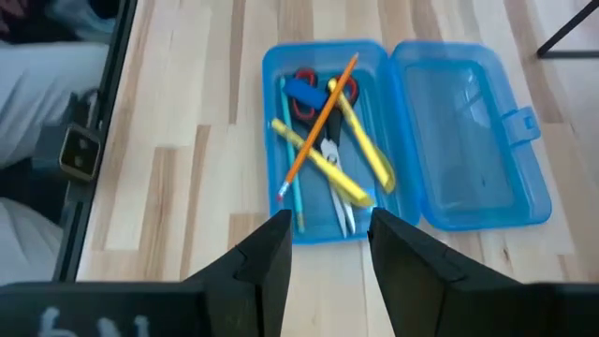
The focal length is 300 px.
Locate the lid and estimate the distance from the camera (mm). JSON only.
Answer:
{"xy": [468, 140], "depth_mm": 343}

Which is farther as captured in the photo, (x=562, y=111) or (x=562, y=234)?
(x=562, y=111)

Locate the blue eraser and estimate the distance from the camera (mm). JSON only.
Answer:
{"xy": [301, 92], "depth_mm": 338}

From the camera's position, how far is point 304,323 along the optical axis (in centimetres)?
27.6

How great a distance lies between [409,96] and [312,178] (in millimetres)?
155

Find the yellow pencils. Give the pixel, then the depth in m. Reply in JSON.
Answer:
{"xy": [371, 149], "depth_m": 0.321}

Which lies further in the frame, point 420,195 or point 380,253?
point 420,195

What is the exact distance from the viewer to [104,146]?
0.329 meters

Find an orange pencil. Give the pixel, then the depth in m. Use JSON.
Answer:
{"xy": [320, 119], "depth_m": 0.326}

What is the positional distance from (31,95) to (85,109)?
35.7cm

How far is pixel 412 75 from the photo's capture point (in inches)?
14.57

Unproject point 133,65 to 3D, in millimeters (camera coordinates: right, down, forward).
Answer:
(-208, -127, 366)

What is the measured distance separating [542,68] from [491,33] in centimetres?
7.7

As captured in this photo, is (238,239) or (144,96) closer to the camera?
(238,239)

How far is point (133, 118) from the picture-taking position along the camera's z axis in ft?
1.123

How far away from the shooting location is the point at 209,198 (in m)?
0.313

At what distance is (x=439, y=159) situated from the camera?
1.098 feet

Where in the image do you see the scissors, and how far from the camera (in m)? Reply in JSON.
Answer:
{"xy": [322, 140], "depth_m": 0.328}

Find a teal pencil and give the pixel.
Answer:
(298, 204)

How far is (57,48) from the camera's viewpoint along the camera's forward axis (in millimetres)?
570

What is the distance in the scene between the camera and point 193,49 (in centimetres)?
37.6

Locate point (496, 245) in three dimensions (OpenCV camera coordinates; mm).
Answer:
(196, 77, 305)

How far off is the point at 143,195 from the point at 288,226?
0.275 m
